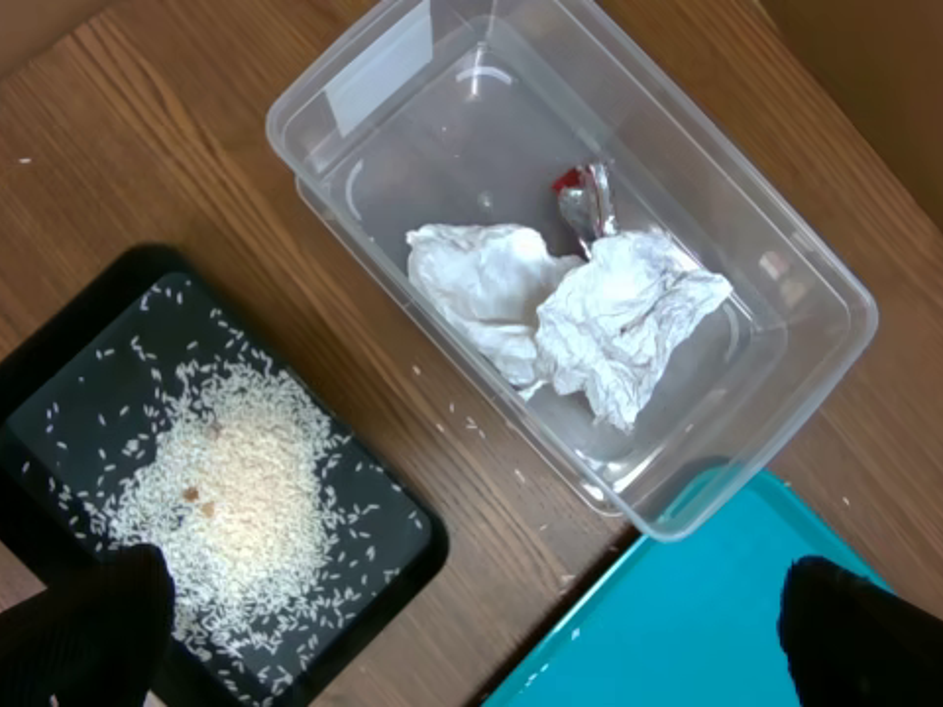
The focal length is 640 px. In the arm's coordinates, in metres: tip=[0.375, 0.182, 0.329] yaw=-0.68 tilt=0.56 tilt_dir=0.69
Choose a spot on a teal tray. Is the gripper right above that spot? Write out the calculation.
Teal tray: at (666, 637)
Spot straight below the gripper: (417, 449)
Gap right in the picture ~ 0.169 m
Gap up in the picture ~ -0.127 m
Picture right, in the arm's axes = (cos(yaw), sin(yaw)) = (cos(-0.68), sin(-0.68)) = (0.778, -0.629)
Picture up, in the arm's axes = (-sin(yaw), cos(yaw)) = (0.629, 0.778)
Move = gap right * picture right + gap up * picture up = 0.169 * (0.778, -0.629) + (-0.127) * (0.629, 0.778) = (0.052, -0.205) m
Target = tip + move = (0.375, 0.182) + (0.052, -0.205) = (0.427, -0.023) m
Length of the move = sqrt(0.052**2 + (-0.205)**2) = 0.211 m
Lined up (within 0.02 m)? 0.211 >= 0.02, so no
